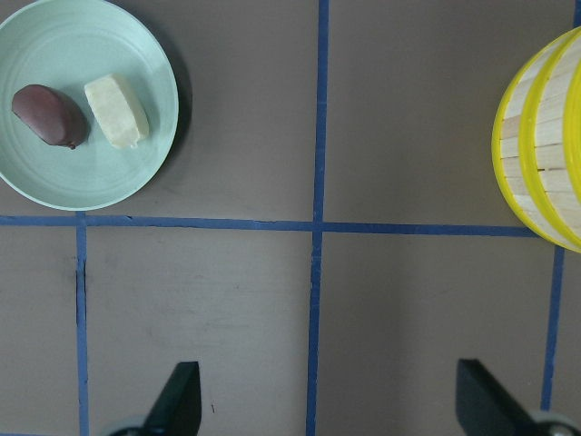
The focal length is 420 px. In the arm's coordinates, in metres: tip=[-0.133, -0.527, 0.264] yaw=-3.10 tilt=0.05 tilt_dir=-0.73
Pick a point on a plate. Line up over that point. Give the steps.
Plate: at (59, 44)
Where the gripper would land: (315, 257)
Error right in the image ≈ -0.251 m
Error up in the image ≈ 0.214 m
Image right, in the arm's axes = (cos(yaw), sin(yaw)) = (cos(-3.10), sin(-3.10)) = (-0.999, -0.042)
Image up, in the arm's axes = (-sin(yaw), cos(yaw)) = (0.042, -0.999)
Move = error right × image right + error up × image up = -0.251 × (-0.999, -0.042) + 0.214 × (0.042, -0.999) = (0.260, -0.203) m
New position = tip + move = (-0.133, -0.527) + (0.260, -0.203) = (0.127, -0.730) m
Length of the move = √(0.260² + (-0.203)²) = 0.330 m
Lined up to begin with (within 0.02 m)? 0.330 ≥ 0.02, so no
